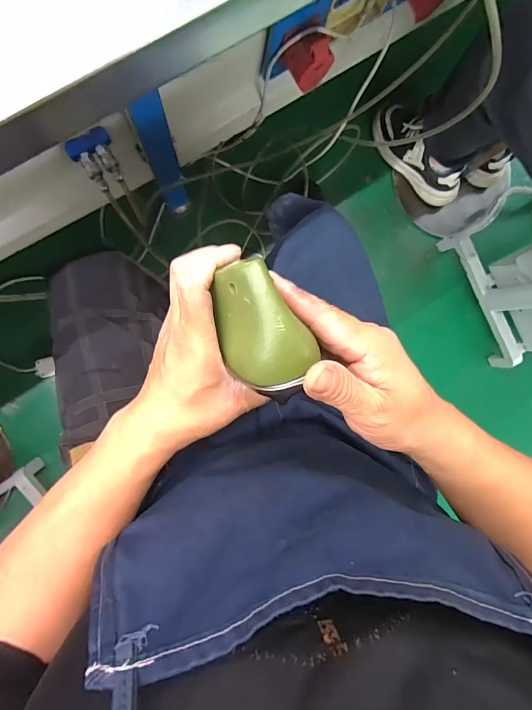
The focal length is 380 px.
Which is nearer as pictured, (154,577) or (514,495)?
(154,577)

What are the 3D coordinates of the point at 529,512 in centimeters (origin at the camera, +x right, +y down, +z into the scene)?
(18.7, 11.2, 27.0)

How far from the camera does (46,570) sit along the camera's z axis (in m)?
0.26

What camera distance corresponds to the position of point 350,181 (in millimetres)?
1051

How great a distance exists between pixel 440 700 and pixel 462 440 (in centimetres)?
14.8

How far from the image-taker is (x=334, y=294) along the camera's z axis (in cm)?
50.3

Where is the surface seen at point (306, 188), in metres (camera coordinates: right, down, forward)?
(0.094, -0.387, 0.882)

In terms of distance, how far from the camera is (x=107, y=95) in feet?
1.01

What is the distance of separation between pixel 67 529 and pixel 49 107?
313 mm

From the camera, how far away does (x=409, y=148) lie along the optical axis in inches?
38.56

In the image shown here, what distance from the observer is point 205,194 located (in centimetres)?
97.9

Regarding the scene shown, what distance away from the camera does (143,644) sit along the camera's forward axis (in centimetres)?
18.2

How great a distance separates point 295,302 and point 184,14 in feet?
0.77

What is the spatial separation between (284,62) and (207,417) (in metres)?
0.66

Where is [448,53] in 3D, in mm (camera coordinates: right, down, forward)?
(401, -659, 832)

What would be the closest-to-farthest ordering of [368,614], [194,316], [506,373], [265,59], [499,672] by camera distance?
[499,672]
[368,614]
[194,316]
[265,59]
[506,373]

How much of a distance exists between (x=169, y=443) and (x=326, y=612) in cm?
14.5

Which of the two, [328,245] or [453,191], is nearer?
[328,245]

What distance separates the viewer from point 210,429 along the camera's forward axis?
28.0 cm

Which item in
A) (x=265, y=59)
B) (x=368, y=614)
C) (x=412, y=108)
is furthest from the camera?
(x=412, y=108)

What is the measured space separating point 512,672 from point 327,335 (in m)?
0.19

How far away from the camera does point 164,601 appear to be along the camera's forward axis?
0.669ft

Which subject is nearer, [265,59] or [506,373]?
[265,59]
